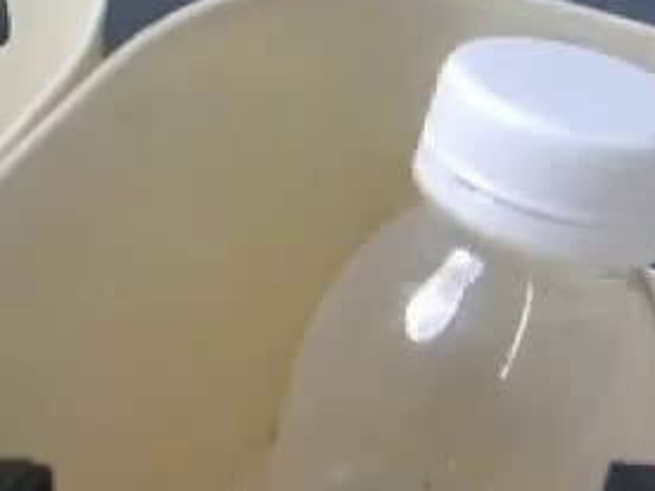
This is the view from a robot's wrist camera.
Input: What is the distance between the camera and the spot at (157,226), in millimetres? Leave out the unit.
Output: 225
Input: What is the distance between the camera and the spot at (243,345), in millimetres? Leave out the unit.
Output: 271
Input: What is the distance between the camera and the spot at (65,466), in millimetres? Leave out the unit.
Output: 226
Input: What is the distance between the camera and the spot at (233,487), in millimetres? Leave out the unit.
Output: 284
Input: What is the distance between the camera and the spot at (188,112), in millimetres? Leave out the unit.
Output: 216
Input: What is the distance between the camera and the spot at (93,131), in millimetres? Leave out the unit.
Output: 195
